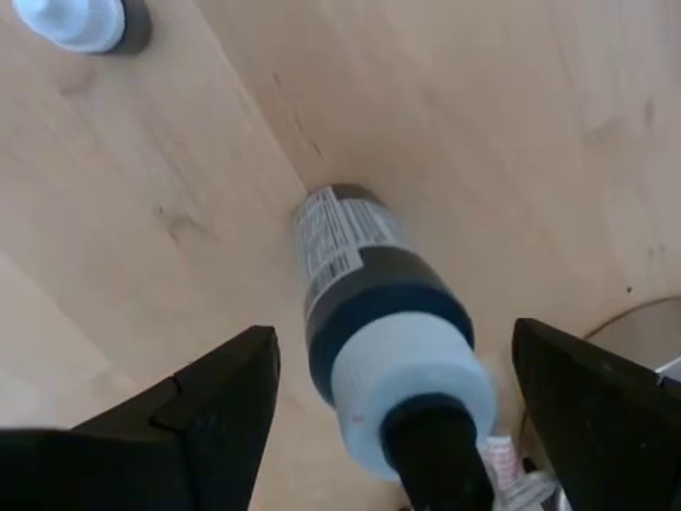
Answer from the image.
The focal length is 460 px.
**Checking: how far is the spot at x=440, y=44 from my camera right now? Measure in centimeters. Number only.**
13.8

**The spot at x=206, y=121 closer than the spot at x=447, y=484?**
No

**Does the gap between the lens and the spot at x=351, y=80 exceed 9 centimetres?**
Yes

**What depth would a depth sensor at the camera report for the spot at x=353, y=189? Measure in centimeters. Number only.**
15.0

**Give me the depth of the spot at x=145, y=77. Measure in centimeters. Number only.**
13.1

